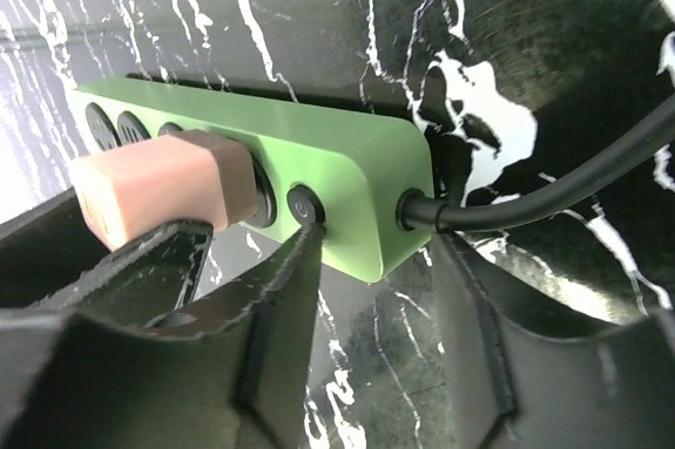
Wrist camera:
Sanity check: how long is the plug at (160, 185) really (centimeters)?
~5.2 centimeters

I want to know how far the strip at (352, 179) is from the camera. Use centimeters.
~12.6 centimeters

